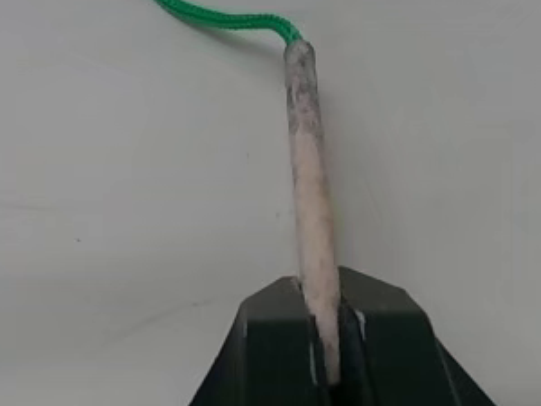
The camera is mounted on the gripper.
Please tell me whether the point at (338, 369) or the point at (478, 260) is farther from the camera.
The point at (478, 260)
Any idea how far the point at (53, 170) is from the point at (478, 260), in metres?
0.068 m
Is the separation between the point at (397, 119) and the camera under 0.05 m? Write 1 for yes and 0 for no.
0
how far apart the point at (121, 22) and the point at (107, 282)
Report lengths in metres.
0.050 m
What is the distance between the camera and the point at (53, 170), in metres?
0.115 m
